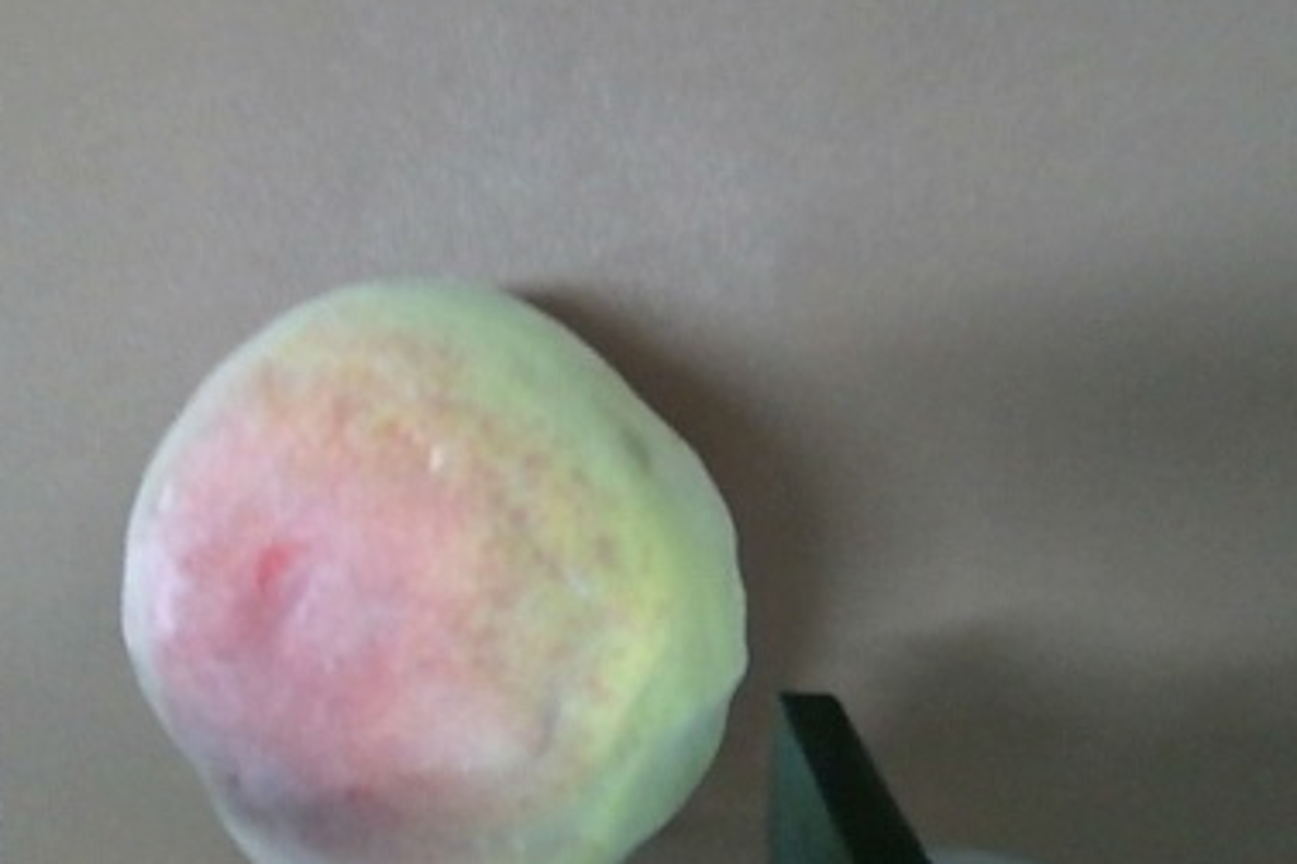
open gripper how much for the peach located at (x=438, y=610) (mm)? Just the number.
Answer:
76
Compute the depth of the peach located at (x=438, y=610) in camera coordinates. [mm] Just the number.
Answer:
146
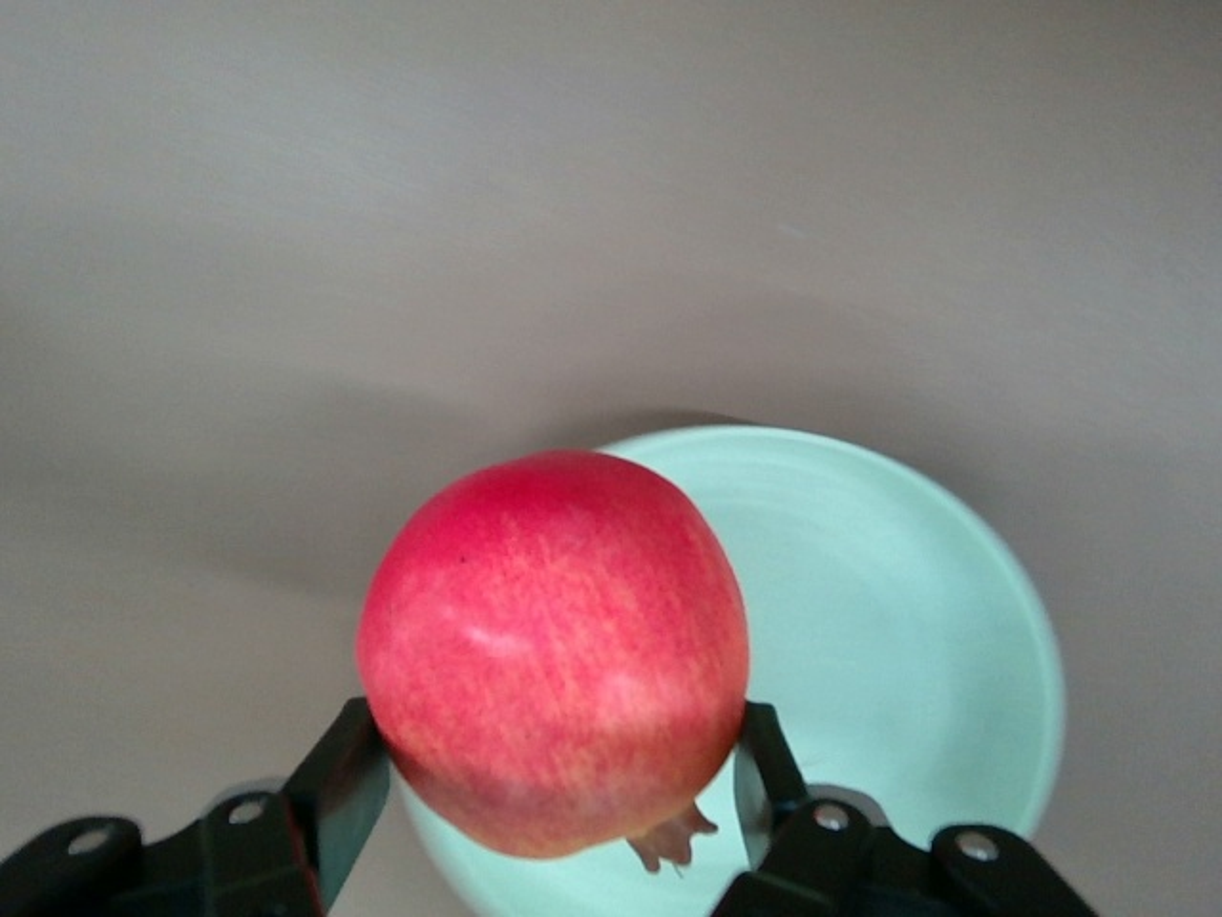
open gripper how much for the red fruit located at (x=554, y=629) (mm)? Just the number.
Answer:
70
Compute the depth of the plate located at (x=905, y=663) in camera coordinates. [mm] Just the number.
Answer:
277
